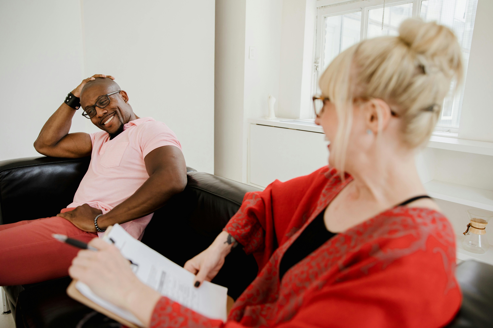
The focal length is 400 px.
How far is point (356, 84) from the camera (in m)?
0.56
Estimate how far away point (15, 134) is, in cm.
152.6
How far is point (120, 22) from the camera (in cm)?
169.9
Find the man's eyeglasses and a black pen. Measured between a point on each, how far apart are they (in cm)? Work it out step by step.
Man's eyeglasses: at (99, 104), depth ≈ 117.9 cm
Black pen: at (80, 243), depth ≈ 56.8 cm
Offset in the image plane ≈ 35.0 cm
Depth offset = 117.9 - 56.8 = 61.1 cm
Distance = √(offset in the image plane² + depth offset²) = √(35.0² + 61.1²) = 70.4 cm
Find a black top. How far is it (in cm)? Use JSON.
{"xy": [313, 241], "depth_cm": 63.5}
